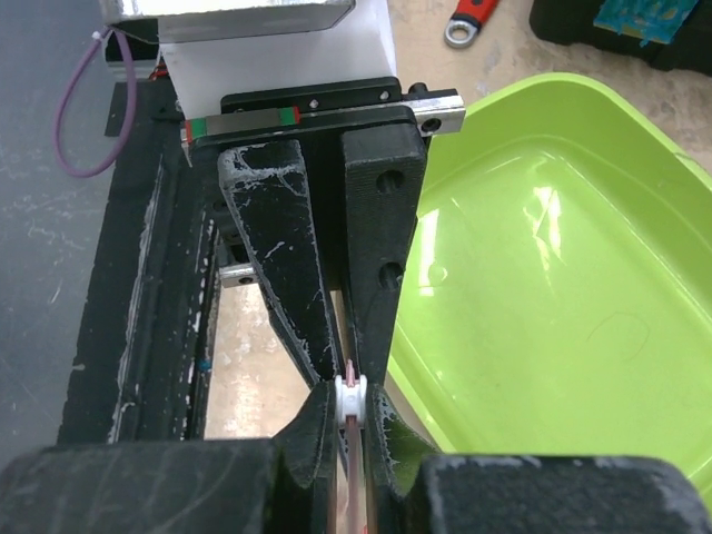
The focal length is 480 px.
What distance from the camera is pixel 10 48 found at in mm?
549

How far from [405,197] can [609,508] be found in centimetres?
10.7

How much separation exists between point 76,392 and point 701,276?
1.807 ft

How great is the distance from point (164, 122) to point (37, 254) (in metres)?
0.180

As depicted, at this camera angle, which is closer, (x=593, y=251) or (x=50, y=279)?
(x=593, y=251)

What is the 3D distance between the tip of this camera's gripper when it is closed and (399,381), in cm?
20.1

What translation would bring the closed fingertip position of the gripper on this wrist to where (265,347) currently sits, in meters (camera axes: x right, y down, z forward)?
(-0.081, 0.035, 0.289)

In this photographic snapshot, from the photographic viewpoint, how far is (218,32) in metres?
0.113

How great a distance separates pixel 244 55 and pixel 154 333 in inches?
14.68

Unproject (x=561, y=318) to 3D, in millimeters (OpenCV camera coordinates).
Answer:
(179, 45, 417)

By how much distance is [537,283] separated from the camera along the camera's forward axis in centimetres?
42.7

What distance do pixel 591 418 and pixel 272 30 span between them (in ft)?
1.291

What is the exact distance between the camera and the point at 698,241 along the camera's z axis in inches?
15.36

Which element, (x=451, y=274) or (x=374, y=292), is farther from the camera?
(x=451, y=274)

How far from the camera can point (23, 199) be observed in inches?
19.26

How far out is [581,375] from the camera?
0.402 metres

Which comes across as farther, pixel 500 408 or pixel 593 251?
pixel 593 251

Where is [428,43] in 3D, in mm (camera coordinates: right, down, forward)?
(78, -237, 514)

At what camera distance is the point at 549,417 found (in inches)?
15.53

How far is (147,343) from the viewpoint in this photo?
1.439 ft

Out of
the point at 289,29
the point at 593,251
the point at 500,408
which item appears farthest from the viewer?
the point at 593,251

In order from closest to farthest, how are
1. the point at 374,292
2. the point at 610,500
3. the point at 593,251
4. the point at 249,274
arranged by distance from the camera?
the point at 610,500 → the point at 374,292 → the point at 249,274 → the point at 593,251

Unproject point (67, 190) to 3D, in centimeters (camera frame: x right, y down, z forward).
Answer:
(-29.2, -7.7, 48.8)

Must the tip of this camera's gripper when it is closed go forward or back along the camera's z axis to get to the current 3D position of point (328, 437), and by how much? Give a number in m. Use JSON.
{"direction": "back", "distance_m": 0.051}

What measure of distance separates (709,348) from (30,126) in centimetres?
69.0

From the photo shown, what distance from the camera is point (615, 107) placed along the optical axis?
15.22 inches

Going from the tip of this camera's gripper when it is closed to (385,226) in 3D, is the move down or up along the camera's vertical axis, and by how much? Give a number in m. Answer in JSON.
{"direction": "up", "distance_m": 0.049}
